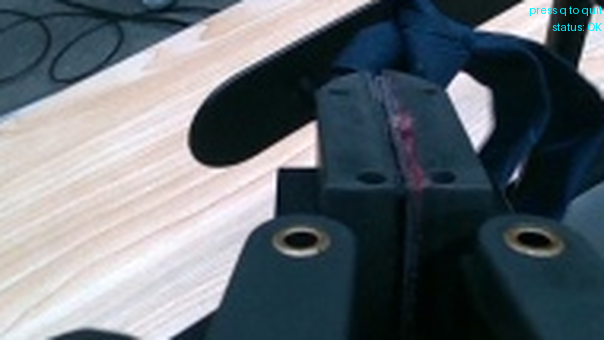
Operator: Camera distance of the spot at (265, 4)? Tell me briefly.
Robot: The depth of the spot at (265, 4) is 16.9 inches.
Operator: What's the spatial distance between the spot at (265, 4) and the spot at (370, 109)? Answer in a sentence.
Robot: The direct distance between the spot at (265, 4) and the spot at (370, 109) works out to 13.5 inches.
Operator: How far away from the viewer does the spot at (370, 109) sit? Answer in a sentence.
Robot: The z-distance from the camera to the spot at (370, 109) is 3.9 inches.
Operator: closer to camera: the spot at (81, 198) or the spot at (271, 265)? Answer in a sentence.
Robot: Between the spot at (271, 265) and the spot at (81, 198), the nearer to the camera turns out to be the spot at (271, 265).
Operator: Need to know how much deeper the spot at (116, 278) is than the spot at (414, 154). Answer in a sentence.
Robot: Subtracting the depth of the spot at (414, 154) from that of the spot at (116, 278) gives 9.7 inches.
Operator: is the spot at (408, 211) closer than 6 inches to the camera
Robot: yes
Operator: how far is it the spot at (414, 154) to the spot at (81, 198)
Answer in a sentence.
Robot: The spot at (81, 198) lies at a distance from the spot at (414, 154) of about 12.0 inches.
